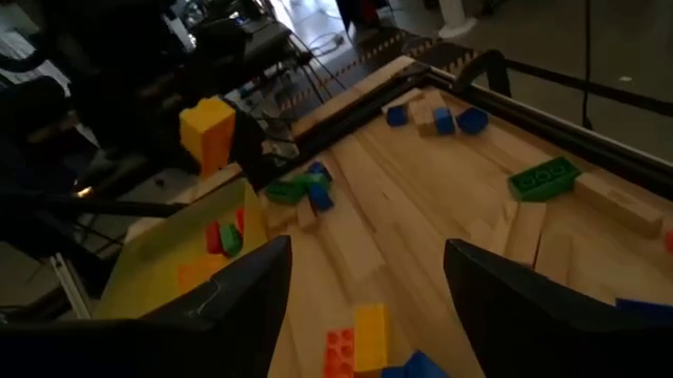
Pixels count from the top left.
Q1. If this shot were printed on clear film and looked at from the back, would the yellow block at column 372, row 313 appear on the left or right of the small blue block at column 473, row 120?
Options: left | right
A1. right

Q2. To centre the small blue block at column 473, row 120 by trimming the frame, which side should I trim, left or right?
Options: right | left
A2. left

